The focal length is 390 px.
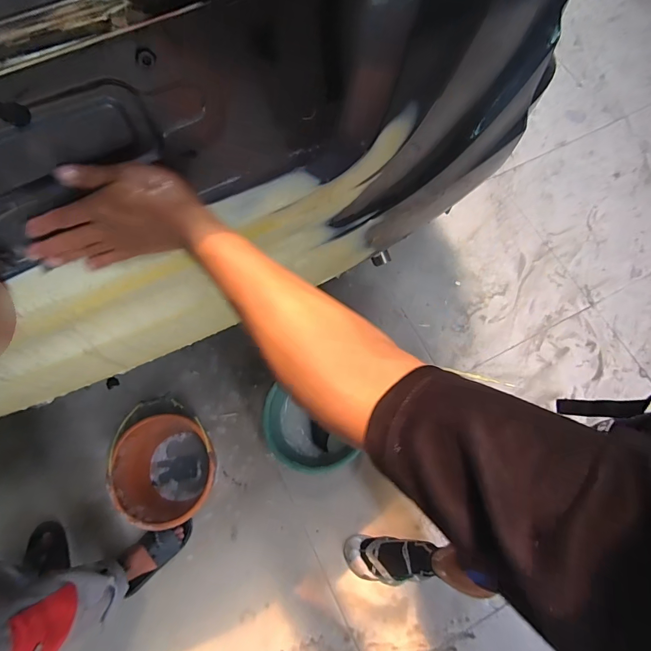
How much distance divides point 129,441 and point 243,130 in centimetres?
93.6

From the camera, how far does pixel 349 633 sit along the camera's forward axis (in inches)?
42.06

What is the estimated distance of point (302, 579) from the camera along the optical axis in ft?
3.627

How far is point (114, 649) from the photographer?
1.001m

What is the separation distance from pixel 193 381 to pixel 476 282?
3.352ft

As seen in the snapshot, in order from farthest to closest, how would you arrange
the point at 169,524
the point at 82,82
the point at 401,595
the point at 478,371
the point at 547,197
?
the point at 547,197, the point at 478,371, the point at 401,595, the point at 169,524, the point at 82,82

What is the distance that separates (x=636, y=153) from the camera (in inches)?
59.20

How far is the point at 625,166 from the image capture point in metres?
1.487

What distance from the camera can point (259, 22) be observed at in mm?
315

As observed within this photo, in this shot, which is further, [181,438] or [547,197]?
[547,197]

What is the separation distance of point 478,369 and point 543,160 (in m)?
0.900

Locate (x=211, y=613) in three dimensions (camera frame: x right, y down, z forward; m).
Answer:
(-0.314, 0.791, 1.058)

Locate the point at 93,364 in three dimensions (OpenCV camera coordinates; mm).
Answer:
(-339, 57, 564)

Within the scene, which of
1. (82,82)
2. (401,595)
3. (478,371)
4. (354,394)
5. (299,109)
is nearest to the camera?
(354,394)

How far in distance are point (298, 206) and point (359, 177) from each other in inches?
3.42

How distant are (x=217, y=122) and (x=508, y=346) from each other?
1.192 metres

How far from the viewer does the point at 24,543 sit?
1.160m

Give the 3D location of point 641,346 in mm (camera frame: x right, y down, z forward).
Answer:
(1057, 71, 1292)

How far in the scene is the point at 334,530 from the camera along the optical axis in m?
1.140

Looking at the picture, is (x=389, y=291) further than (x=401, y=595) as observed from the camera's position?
Yes

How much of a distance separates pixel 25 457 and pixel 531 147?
82.26 inches

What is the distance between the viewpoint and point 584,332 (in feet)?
4.260

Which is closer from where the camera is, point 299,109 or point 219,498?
point 299,109
